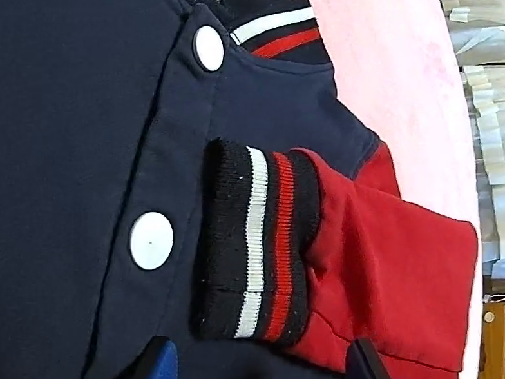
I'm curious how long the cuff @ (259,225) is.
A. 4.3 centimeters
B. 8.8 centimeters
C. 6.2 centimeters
C
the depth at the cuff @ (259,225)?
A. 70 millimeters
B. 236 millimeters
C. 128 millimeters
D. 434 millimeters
C
